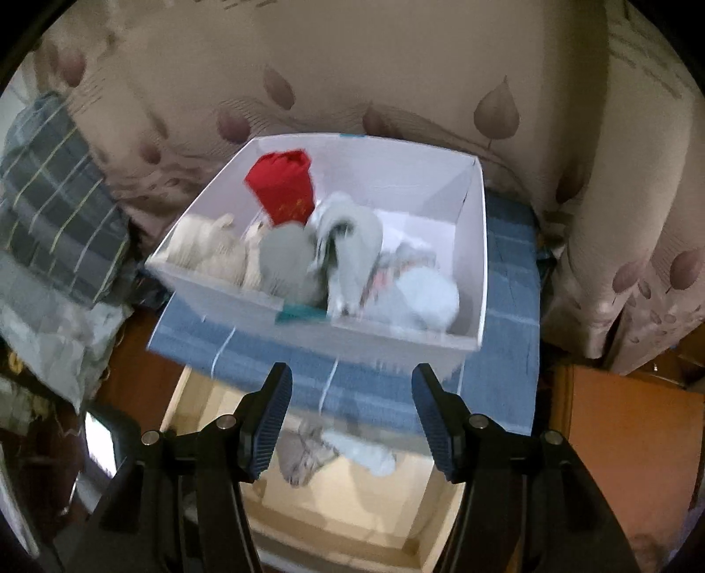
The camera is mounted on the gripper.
1. Camera distance of the spot at pixel x=199, y=166, in cm? Answer in a sentence.
The depth of the spot at pixel x=199, y=166 is 46.6 cm.
2. What depth would a depth sensor at the camera report for the spot at pixel x=446, y=298, in cm? Answer in a sentence.
The camera is separated from the spot at pixel x=446, y=298 by 16.0 cm.
3. Looking at this photo, what's the depth of the spot at pixel x=243, y=93, in cm? Answer in a sentence.
From the viewpoint of this photo, the spot at pixel x=243, y=93 is 32.1 cm away.
4. So how far away from us is the spot at pixel x=266, y=99 in this picture, in cm? Answer in a sentence.
Relative to the camera, the spot at pixel x=266, y=99 sits at a depth of 32.6 cm.
5. Please report the distance between the lens and the spot at pixel x=417, y=231. Answer in cm. Answer in a sentence.
Looking through the camera, the spot at pixel x=417, y=231 is about 35.1 cm away.
